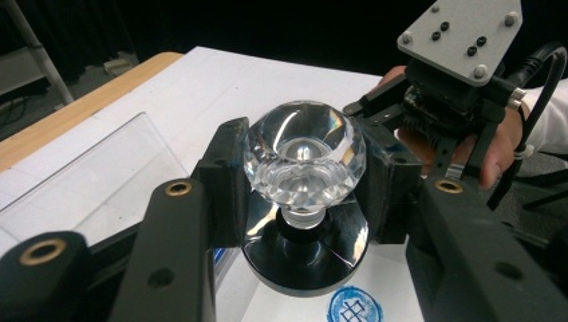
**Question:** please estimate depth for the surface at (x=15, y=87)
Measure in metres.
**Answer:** Somewhere near 1.419 m.

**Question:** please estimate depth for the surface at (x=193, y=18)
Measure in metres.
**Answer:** Somewhere near 1.032 m.

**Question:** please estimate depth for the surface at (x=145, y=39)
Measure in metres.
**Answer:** Somewhere near 1.263 m.

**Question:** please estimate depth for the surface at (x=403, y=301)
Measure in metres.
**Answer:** Somewhere near 0.236 m.

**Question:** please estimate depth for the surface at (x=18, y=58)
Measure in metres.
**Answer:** Somewhere near 1.395 m.

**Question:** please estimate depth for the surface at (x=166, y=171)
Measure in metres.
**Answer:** Somewhere near 0.333 m.

